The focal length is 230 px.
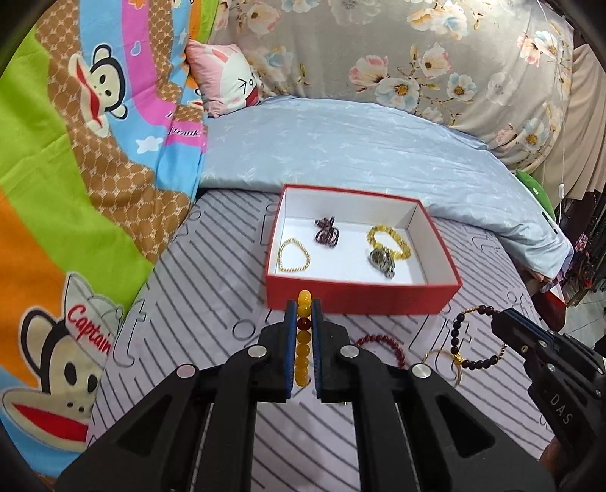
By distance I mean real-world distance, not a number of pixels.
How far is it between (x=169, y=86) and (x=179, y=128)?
0.188 m

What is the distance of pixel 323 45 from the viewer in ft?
2.429

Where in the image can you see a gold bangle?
(439, 360)

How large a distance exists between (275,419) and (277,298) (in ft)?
0.426

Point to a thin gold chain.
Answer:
(294, 256)

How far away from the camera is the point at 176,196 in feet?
1.243

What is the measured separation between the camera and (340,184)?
1.370 ft

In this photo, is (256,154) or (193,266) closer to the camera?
(193,266)

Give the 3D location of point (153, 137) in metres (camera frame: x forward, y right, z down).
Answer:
(0.383, -0.319, -0.232)

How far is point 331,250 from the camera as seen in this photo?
1.120 ft

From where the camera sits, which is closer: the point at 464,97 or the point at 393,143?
the point at 393,143

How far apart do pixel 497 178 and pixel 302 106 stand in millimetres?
851

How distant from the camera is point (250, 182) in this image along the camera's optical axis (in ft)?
1.358

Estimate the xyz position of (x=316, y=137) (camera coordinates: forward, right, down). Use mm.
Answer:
(593, 36, -298)

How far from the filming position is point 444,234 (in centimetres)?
38.8

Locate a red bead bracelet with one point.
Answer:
(383, 340)

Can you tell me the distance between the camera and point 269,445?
0.156 m

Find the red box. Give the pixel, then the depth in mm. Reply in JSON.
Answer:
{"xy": [360, 299], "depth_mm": 241}

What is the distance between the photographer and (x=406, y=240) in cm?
37.1

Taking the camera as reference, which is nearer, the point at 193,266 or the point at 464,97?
the point at 193,266

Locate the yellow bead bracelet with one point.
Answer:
(302, 341)

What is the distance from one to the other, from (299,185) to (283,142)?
26.2 cm
